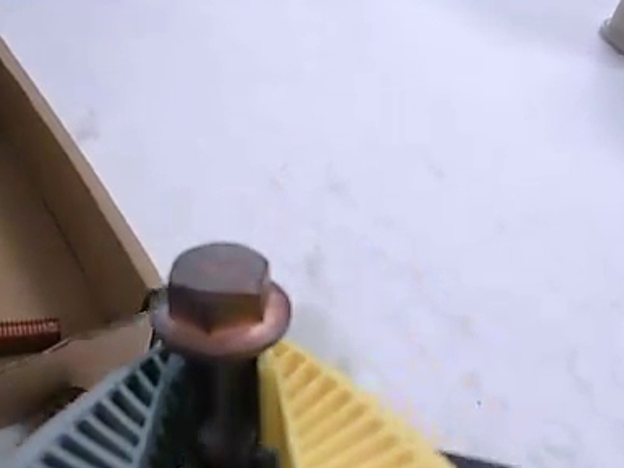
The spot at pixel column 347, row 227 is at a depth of 31.8 cm.
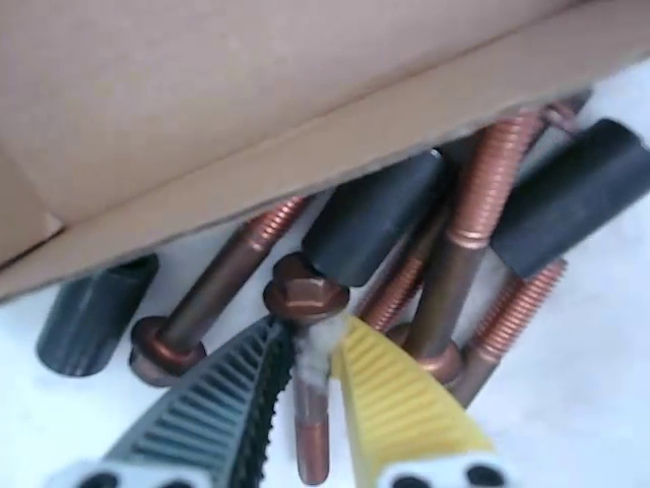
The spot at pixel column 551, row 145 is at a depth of 10.6 cm.
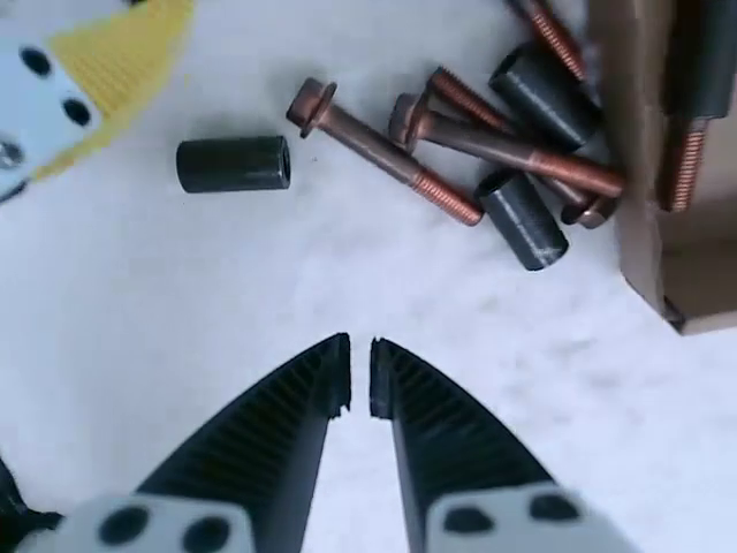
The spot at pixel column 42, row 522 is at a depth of 23.5 cm.
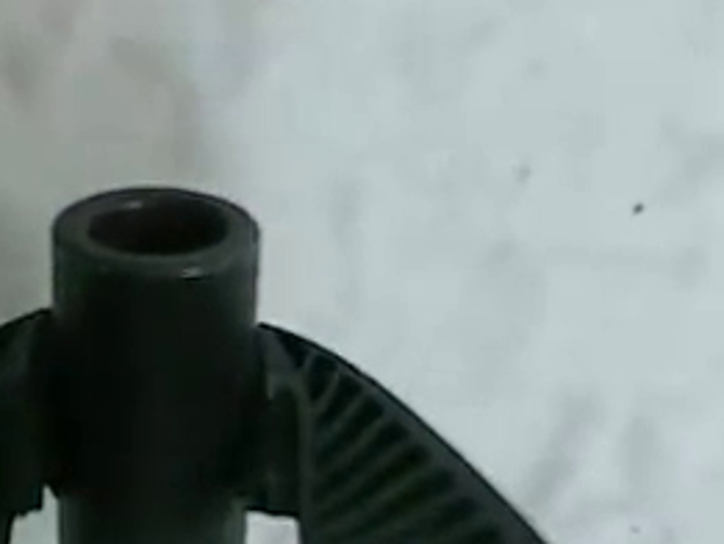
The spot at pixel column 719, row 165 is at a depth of 16.0 cm.
